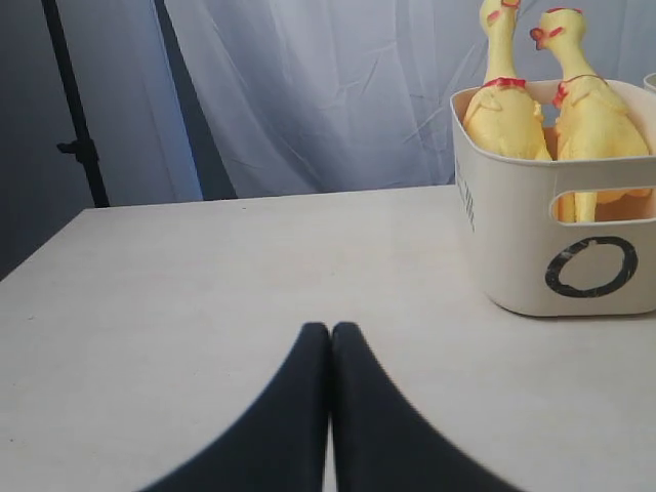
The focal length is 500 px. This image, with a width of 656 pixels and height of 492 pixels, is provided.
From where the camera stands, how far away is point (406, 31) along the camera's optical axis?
749 millimetres

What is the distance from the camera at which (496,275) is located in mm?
426

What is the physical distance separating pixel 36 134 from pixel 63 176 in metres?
0.11

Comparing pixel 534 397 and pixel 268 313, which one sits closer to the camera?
pixel 534 397

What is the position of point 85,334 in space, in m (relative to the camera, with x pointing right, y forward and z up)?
(-0.223, 0.471, -0.103)

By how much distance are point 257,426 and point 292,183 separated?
903 mm

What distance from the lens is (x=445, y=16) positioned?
2.390 ft

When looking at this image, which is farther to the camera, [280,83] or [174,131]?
[174,131]

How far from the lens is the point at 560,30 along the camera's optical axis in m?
0.57

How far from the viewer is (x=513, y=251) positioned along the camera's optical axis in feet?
1.32

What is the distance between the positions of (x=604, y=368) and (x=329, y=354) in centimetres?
34.8

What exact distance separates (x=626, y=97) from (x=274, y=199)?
431 millimetres

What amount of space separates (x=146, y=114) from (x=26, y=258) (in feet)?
1.65

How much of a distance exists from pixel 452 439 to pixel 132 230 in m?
0.49

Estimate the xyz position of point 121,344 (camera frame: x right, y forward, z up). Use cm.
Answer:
(-18.3, 45.2, -10.8)

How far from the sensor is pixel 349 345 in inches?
4.02

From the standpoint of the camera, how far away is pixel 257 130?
932mm

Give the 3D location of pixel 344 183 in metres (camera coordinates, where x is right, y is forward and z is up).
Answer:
(0.033, 0.911, 0.071)

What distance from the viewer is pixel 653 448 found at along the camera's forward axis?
310 mm

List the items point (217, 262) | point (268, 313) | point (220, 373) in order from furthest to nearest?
point (217, 262), point (268, 313), point (220, 373)

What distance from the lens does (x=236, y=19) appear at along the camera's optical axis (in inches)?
32.36

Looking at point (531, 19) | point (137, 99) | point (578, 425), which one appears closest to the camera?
point (578, 425)

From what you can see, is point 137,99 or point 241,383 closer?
point 241,383
